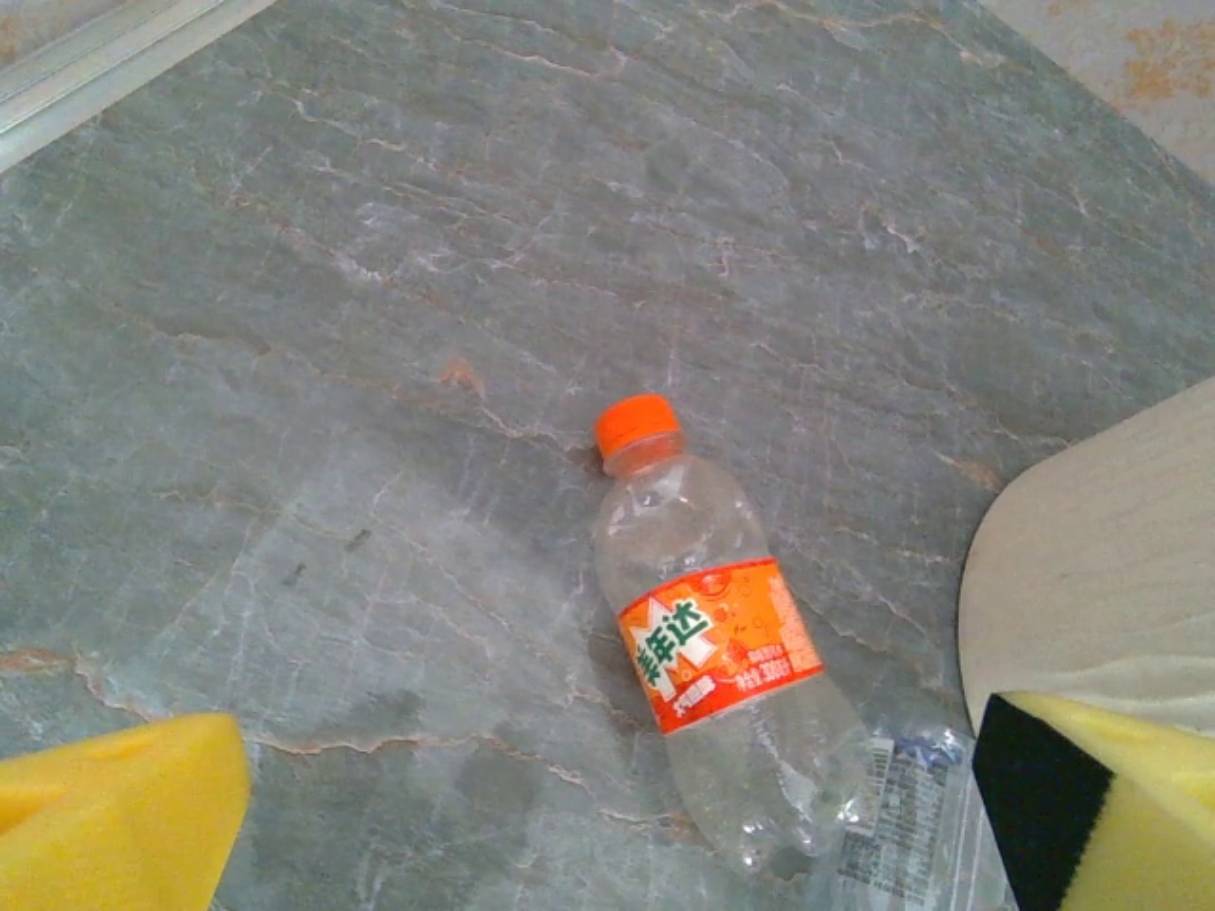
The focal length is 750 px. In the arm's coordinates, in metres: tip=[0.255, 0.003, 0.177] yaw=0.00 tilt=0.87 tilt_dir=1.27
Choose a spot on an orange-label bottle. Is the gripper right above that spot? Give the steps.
Orange-label bottle: at (714, 640)
Going straight down, the gripper lands at: (448, 739)
Error right in the image: about 0.072 m
Error up in the image: about 0.027 m
Image right, in the arm's axes = (cos(yaw), sin(yaw)) = (cos(0.00), sin(0.00)) = (1.000, 0.000)
Image up, in the arm's axes = (-sin(yaw), cos(yaw)) = (0.000, 1.000)
Move = error right * image right + error up * image up = 0.072 * (1.000, 0.000) + 0.027 * (0.000, 1.000) = (0.072, 0.027) m
Target = tip + move = (0.255, 0.003) + (0.072, 0.027) = (0.327, 0.030) m
Length of the move = sqrt(0.072^2 + 0.027^2) = 0.077 m
Lined up (within 0.02 m)? 0.077 >= 0.02, so no
